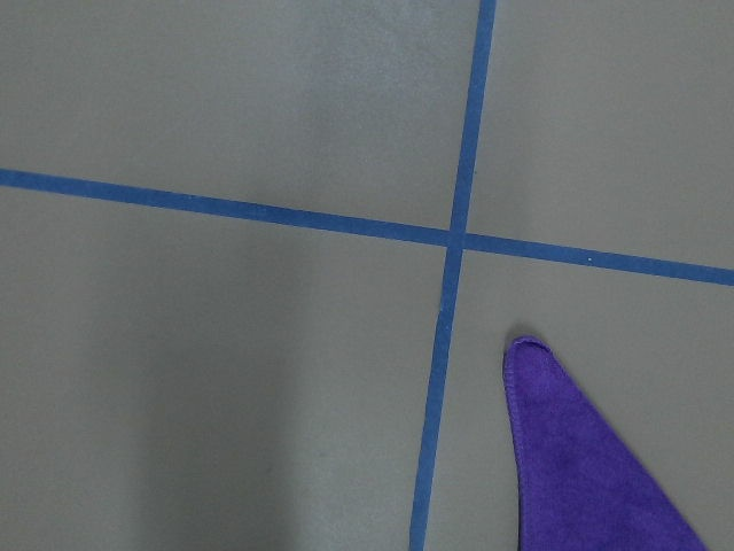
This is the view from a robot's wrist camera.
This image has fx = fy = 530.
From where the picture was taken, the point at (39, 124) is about 31.0 centimetres away.
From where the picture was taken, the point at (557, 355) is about 32.4 centimetres away.
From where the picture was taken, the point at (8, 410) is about 30.6 centimetres away.
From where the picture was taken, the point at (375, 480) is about 31.7 centimetres away.
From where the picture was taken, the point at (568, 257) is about 32.4 centimetres away.
